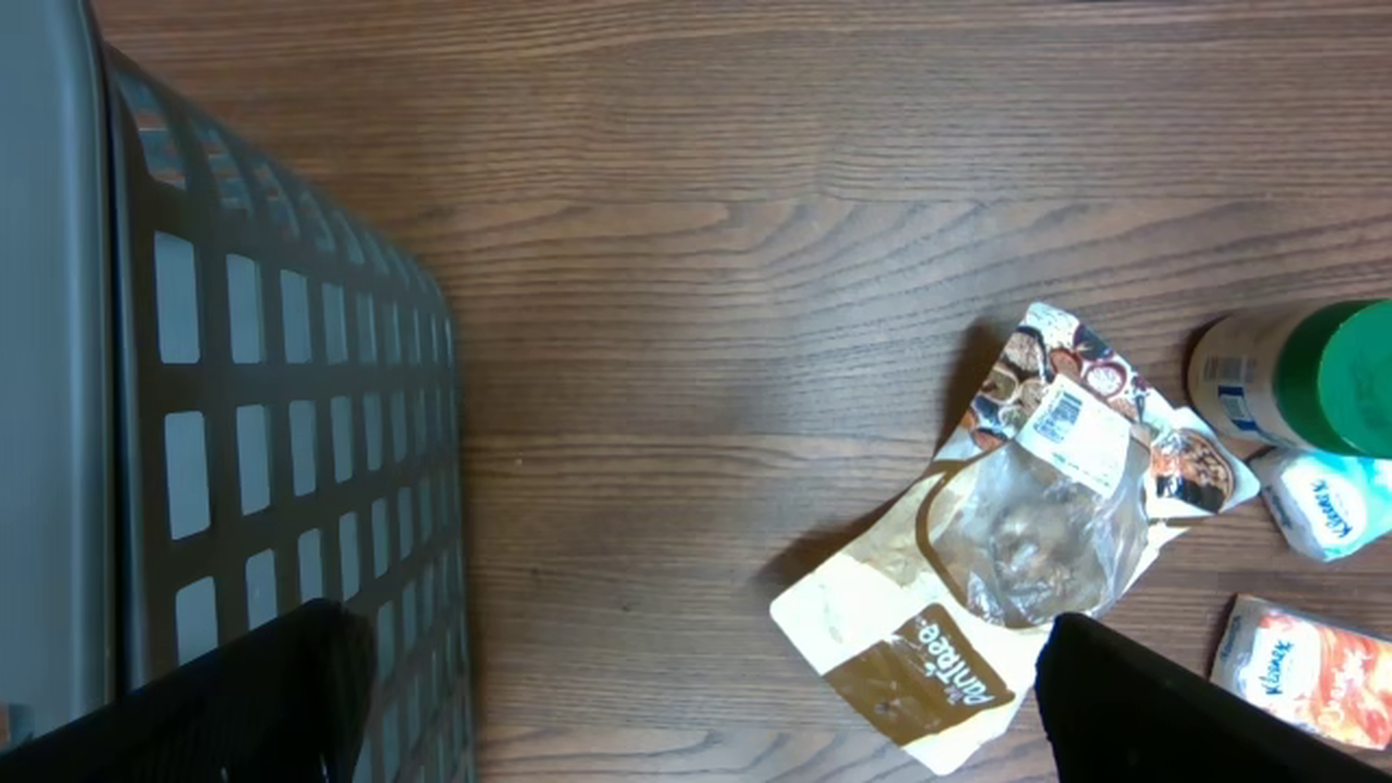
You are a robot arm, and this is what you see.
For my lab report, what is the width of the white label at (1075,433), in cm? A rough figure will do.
Just about 5 cm.
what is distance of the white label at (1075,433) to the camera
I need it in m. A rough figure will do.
It's 0.32 m away.
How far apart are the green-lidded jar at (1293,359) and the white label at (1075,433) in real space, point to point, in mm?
88 mm or so.
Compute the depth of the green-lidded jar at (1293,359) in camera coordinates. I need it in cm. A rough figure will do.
The camera is 29 cm from the green-lidded jar at (1293,359).
